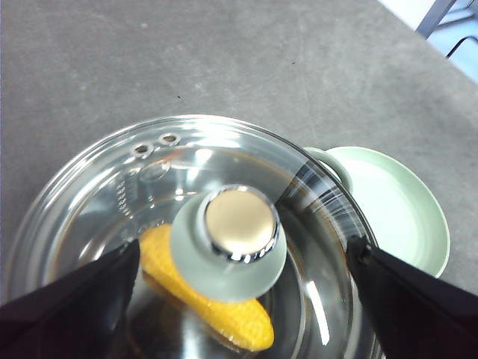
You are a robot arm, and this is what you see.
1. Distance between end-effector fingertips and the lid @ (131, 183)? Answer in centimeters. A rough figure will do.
17
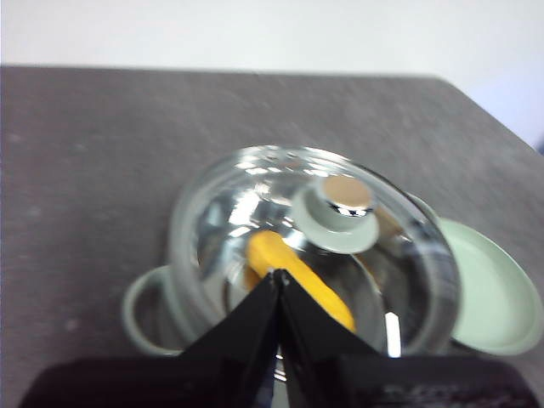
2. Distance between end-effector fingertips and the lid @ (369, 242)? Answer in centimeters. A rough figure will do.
16
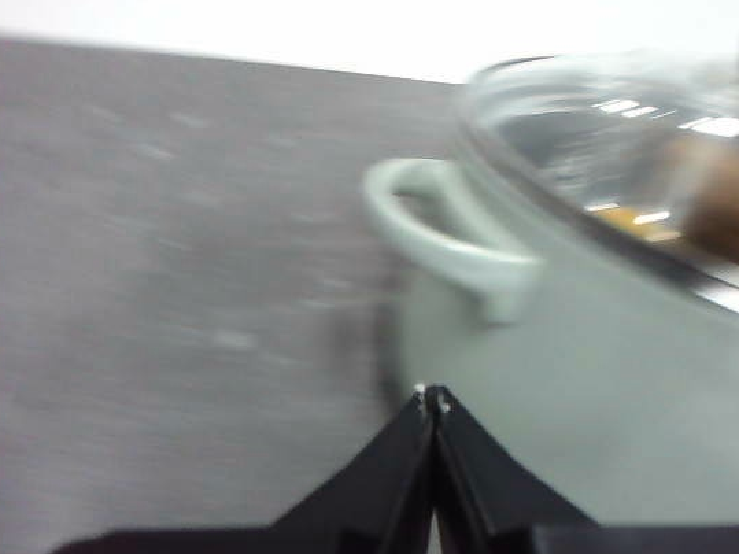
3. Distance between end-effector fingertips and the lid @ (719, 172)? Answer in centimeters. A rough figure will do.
20
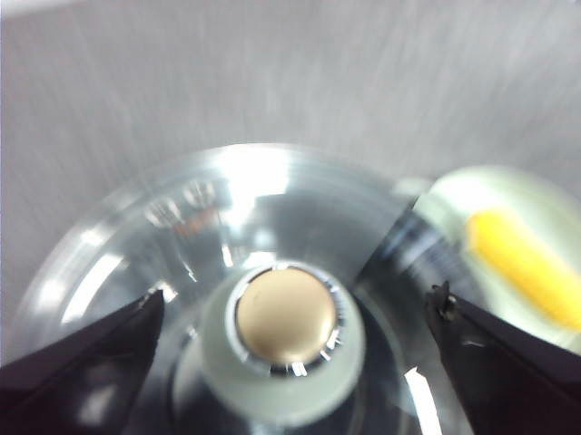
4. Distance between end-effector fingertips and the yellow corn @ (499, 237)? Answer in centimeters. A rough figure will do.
30
